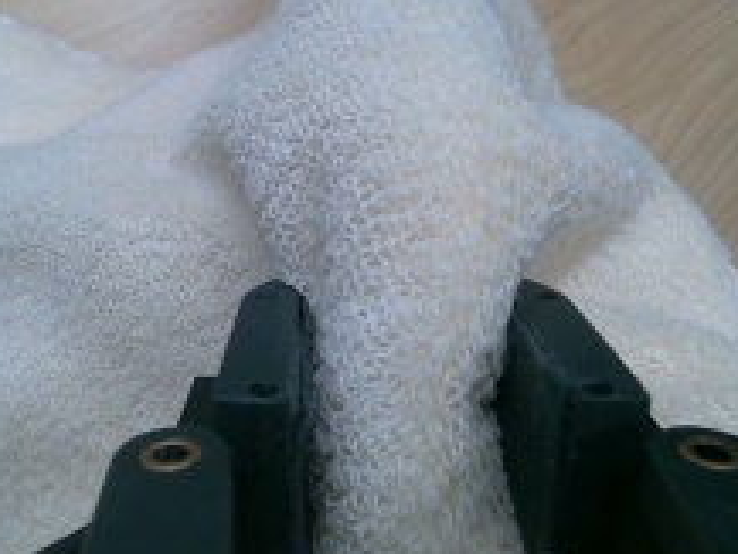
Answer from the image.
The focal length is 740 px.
Seen from the camera, the point at (25, 5) lies at a depth of 11in.
The distance from the camera to the towel at pixel (403, 229) comes out to 4in.
Between the point at (331, 15) and the point at (202, 446), the one lying at greater depth is the point at (331, 15).
A straight line from the point at (403, 412) to the towel at pixel (403, 229) would be 1in long.
Measured from the camera, the point at (355, 100) is 4in away.
Along the camera's viewing axis, the point at (403, 412) is 3in out.
